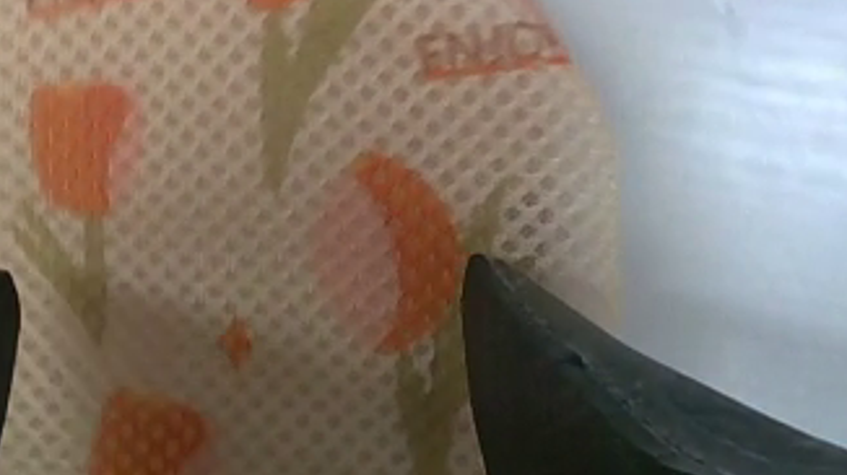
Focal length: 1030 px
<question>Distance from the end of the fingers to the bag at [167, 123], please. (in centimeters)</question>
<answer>Approximately 2.9 centimetres</answer>
